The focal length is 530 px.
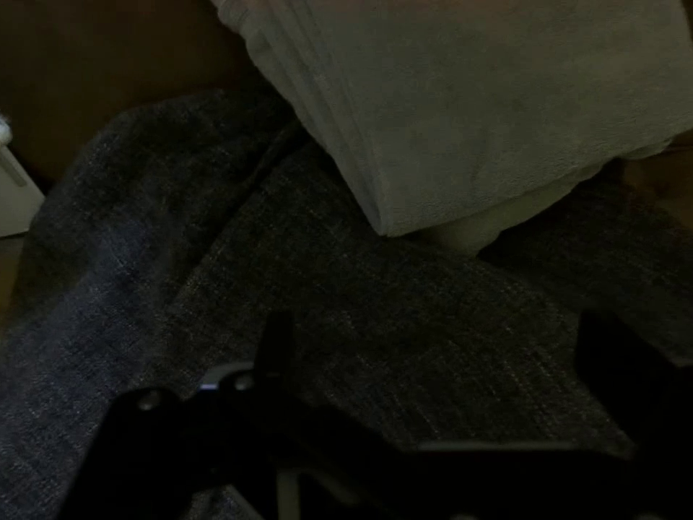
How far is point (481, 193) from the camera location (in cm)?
38.8

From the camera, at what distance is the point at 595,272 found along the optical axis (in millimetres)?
424

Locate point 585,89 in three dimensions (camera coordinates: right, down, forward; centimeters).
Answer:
(16.6, -11.9, 37.3)

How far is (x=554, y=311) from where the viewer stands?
1.194 ft

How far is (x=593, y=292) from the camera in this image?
1.363 ft

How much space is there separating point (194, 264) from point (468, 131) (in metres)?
0.243

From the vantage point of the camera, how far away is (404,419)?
361 mm

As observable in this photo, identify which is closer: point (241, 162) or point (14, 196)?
point (241, 162)

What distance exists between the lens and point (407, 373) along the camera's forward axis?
1.229 feet

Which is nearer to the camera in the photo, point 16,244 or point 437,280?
point 437,280

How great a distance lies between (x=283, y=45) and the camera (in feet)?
1.285

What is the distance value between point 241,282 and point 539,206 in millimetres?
242

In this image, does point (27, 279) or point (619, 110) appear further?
point (27, 279)

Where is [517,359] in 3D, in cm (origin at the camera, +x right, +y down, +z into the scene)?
(11.8, 6.8, 36.5)

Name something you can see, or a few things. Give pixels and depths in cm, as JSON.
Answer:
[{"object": "folded light-grey towel", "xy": [502, 102], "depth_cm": 37.7}, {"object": "rumpled charcoal blanket", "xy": [321, 289], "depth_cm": 40.5}]

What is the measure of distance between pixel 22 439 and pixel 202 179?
26.6 cm

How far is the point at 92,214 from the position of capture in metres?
0.500

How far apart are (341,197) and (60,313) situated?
284mm
